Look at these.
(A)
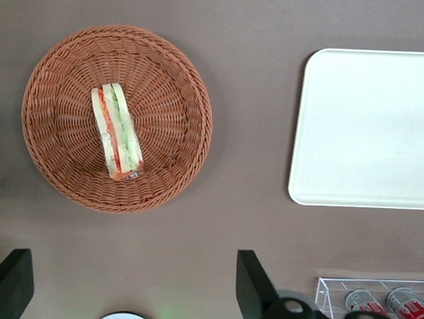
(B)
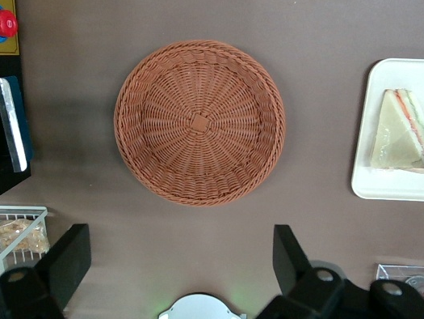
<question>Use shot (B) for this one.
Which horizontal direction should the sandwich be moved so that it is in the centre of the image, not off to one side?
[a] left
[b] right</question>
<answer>[a] left</answer>
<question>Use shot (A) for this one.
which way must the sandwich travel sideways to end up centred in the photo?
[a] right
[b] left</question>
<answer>[a] right</answer>
